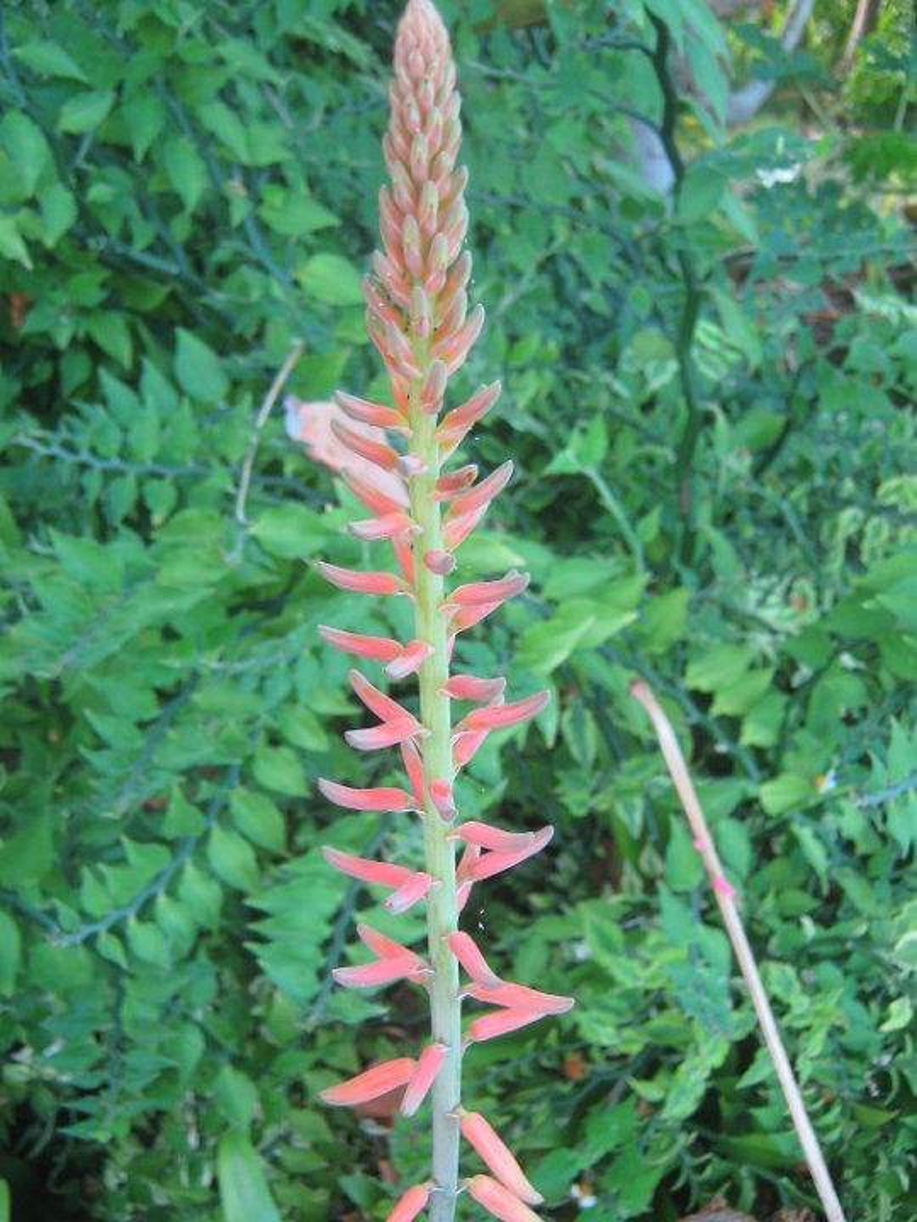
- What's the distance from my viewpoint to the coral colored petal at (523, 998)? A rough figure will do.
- About 44cm
